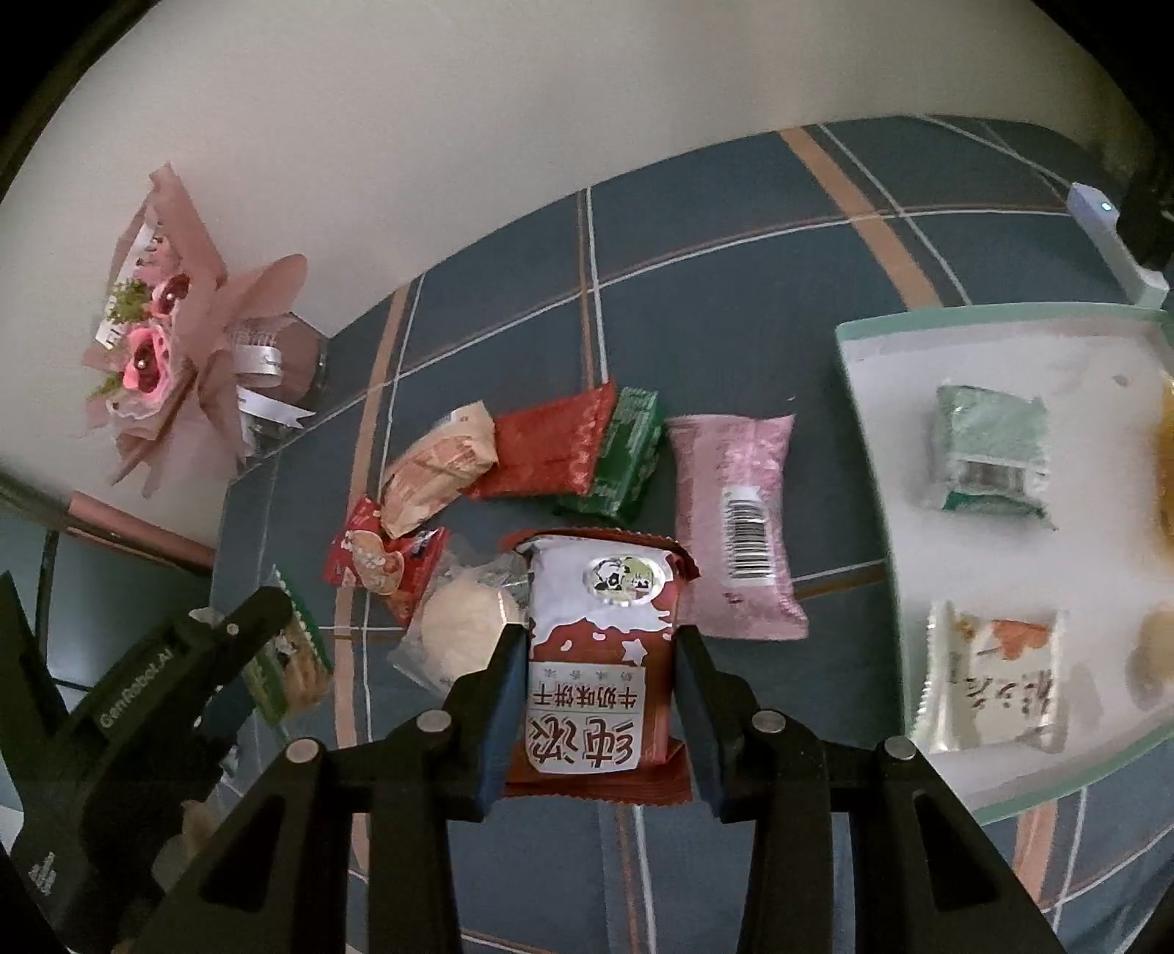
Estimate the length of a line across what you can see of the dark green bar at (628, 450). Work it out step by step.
True size ≈ 6.7 cm
Endpoints: (590, 515), (659, 401)
Apparent size = sqrt((659 - 590)^2 + (515 - 401)^2) = 133 px
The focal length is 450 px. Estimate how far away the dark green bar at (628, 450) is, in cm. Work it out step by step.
Depth = focal length * true size / apparent size = 450 * 6.7 / 133 = 22.7 cm
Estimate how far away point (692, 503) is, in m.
0.188
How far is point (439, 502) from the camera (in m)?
0.292
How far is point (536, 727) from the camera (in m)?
0.106
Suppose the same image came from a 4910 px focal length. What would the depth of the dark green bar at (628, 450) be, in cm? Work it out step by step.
Depth = focal length * true size / apparent size = 4910 * 6.7 / 133 = 247.3 cm
